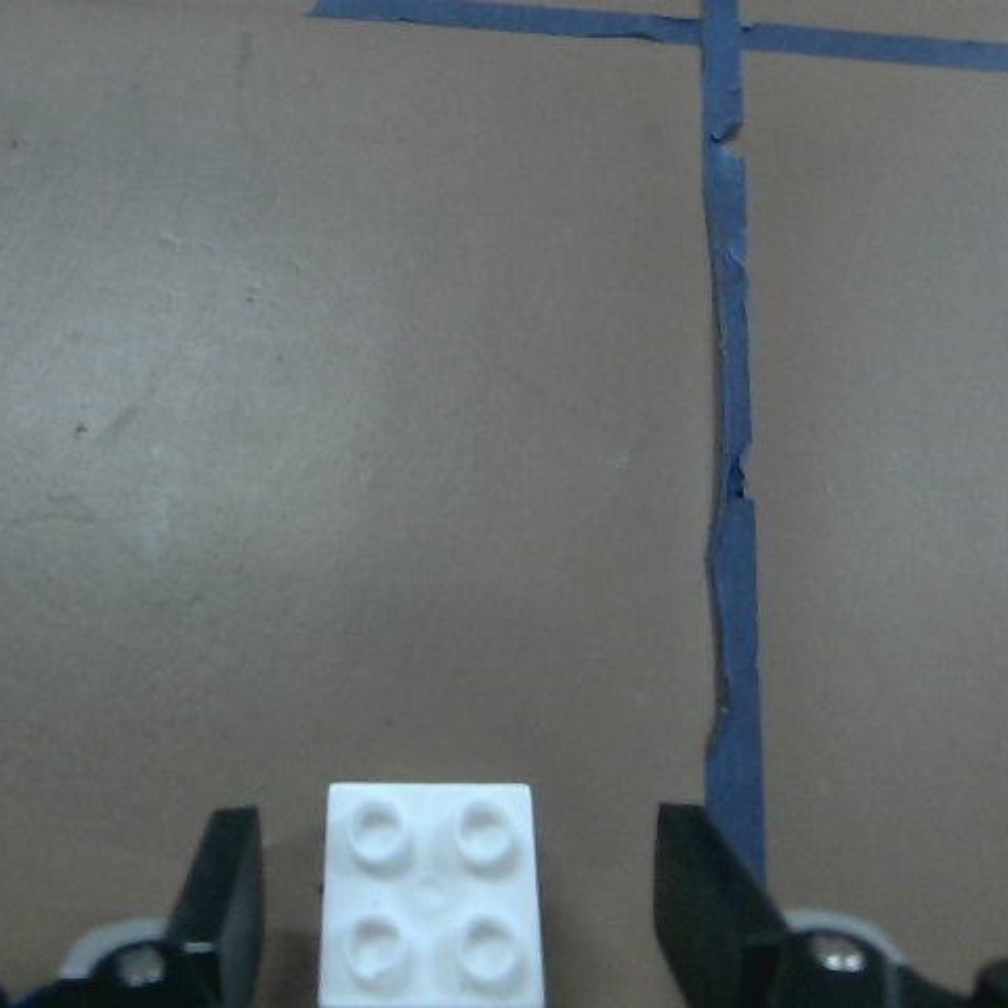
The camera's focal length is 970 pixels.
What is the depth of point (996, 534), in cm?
18.9
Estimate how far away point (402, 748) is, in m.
0.173
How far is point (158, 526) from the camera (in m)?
0.193
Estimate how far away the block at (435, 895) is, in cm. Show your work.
Real size ≈ 3.1 cm
Endpoints: (324, 895), (536, 895)
Apparent size = 536 - 324 = 212 px
Distance = focal length × real size / apparent size = 970 × 3.1 / 212 = 14.2 cm
